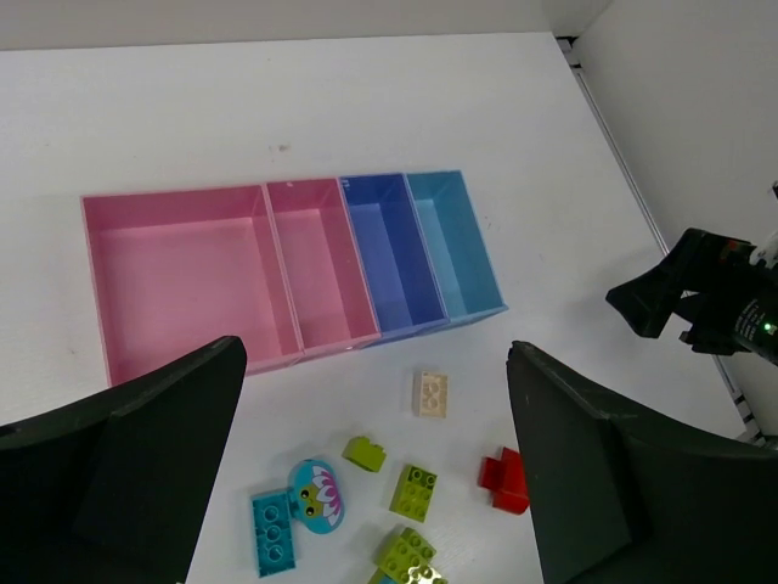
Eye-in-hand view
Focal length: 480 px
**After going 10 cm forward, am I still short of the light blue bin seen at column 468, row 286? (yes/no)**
yes

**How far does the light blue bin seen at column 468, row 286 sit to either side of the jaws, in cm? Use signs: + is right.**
9.6

